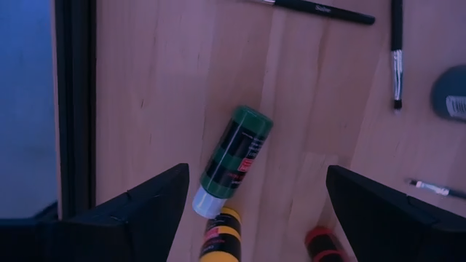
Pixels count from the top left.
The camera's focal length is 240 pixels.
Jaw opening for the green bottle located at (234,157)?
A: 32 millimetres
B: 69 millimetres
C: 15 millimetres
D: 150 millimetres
A: 32 millimetres

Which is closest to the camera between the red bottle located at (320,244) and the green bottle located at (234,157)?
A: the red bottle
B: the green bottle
B: the green bottle

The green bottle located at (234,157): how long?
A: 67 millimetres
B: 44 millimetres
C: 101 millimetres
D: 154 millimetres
C: 101 millimetres

